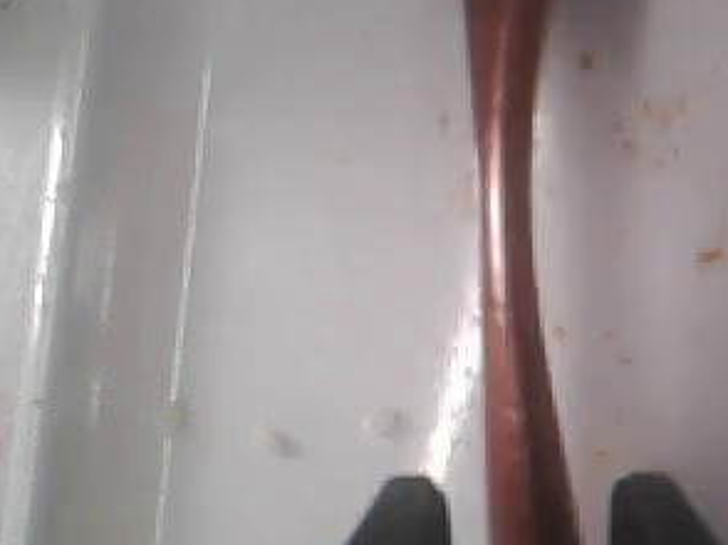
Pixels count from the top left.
Okay, pixel 679,149 versus pixel 221,479: which one's closer to the camera?
pixel 679,149

Depth to pixel 580,278, please. I need it in inches. A rough figure will do. Leave out the unit.
6

Pixel 290,43 is how far from the camera? I need it in inches. A rough figure will do. Leave out the unit.
7

From the camera, how far is pixel 692,422? I need it in inches. A rough figure will do. Leave out the unit.
6

Report the depth value at pixel 414,521. I need it in inches. A rough figure will do. Leave out the unit.
4

Please compute the straight-line distance between pixel 692,422 and pixel 290,43. I need it in inches. A rough figure will do. Leave out the unit.
3

